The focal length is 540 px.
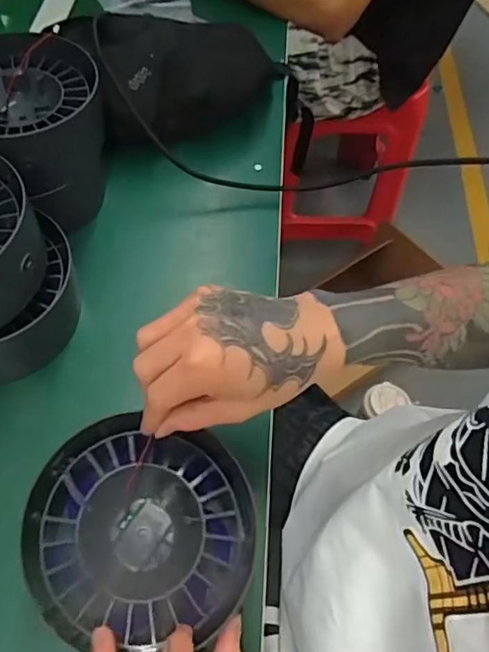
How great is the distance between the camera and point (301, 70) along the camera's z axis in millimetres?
960

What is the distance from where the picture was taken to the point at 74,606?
31.4 cm

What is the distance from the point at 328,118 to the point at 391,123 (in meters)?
0.149

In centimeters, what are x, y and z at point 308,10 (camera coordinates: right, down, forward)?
(8.4, -43.6, 72.3)

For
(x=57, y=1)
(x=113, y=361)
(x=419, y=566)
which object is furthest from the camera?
(x=57, y=1)

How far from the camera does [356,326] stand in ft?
1.099

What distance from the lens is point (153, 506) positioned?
36.3 centimetres

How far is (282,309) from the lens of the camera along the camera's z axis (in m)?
0.325

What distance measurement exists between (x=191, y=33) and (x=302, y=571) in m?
0.507

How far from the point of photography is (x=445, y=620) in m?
0.323

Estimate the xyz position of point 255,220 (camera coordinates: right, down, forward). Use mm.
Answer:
(8, -111, 549)

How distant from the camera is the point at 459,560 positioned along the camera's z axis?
32.1cm

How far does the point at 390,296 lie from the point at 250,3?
0.571 meters

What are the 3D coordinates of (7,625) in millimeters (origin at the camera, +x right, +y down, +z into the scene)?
(-156, 193, 345)

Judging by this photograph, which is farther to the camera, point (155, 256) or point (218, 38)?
point (218, 38)

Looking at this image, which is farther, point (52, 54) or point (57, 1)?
point (57, 1)

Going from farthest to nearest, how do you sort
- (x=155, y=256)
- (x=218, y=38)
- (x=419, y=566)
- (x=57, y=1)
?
(x=57, y=1)
(x=218, y=38)
(x=155, y=256)
(x=419, y=566)

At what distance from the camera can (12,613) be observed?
35.0 centimetres

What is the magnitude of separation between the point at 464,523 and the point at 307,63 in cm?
87.8

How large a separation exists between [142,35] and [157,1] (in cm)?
26.6

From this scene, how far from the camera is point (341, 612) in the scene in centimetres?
39.5

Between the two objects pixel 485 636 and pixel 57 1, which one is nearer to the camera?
pixel 485 636

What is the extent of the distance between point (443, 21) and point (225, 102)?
663 mm
